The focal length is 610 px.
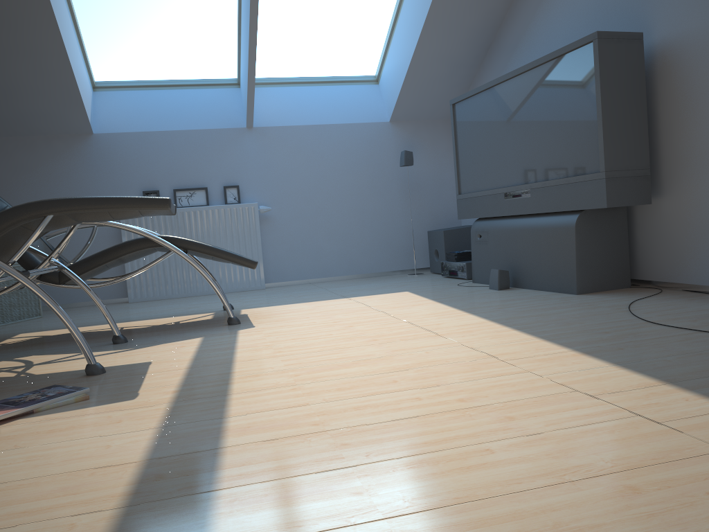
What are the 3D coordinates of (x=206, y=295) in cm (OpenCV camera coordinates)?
(-133, 26, 553)

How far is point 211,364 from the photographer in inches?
97.3

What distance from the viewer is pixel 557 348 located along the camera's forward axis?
2.24 meters

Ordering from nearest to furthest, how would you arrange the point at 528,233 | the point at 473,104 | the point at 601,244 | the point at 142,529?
the point at 142,529 → the point at 601,244 → the point at 528,233 → the point at 473,104

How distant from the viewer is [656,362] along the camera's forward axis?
1.93m

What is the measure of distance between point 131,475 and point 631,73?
128 inches

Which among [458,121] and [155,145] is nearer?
[458,121]

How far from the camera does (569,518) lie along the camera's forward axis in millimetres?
1000

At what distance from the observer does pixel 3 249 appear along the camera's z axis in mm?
2572

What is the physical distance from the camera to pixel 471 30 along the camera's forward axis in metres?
5.09

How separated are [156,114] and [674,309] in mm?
4557

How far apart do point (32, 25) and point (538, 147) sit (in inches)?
139

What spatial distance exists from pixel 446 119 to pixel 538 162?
2394 millimetres

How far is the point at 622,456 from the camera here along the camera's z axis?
1231 millimetres

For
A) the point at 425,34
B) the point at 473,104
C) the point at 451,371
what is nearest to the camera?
the point at 451,371

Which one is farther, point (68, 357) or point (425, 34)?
point (425, 34)

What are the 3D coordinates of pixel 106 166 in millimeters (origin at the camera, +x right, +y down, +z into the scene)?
(-2186, -875, 5408)

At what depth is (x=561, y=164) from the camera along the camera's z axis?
3.70 metres

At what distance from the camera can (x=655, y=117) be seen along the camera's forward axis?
11.5 feet

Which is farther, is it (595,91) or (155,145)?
(155,145)

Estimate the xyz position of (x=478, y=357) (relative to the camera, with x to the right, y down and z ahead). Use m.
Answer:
(0.44, 0.33, 2.21)

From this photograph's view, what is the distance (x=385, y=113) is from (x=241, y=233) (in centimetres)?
186

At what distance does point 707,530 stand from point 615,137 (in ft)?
9.25
